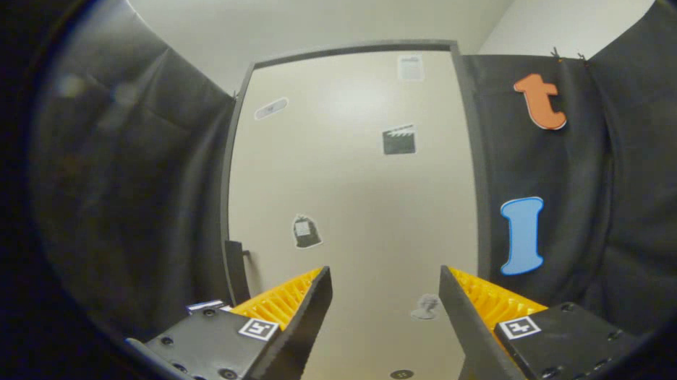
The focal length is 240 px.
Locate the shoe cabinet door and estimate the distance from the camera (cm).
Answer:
(359, 194), 29.9 cm

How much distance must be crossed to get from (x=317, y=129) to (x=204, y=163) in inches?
27.72

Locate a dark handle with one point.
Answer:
(237,270)

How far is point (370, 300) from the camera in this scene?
0.280 m

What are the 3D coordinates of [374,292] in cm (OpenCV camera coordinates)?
(3.9, 15.4, 28.0)

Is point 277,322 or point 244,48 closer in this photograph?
point 277,322

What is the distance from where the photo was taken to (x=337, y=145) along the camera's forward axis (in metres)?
0.317

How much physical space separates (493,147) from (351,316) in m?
0.701

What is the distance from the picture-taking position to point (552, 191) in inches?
20.20

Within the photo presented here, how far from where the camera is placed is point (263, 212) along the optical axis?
33.1 cm

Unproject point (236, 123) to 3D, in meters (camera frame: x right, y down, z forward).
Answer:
(-0.181, -0.124, 0.368)

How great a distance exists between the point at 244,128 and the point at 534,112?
33.21 inches

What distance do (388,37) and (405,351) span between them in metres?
2.107

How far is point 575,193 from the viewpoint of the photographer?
18.10 inches

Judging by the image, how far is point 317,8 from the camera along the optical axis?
1.191 metres

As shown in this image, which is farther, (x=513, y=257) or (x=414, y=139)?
(x=513, y=257)

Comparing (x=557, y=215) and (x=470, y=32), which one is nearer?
(x=557, y=215)

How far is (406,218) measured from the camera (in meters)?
0.281

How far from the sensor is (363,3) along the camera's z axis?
1133 mm
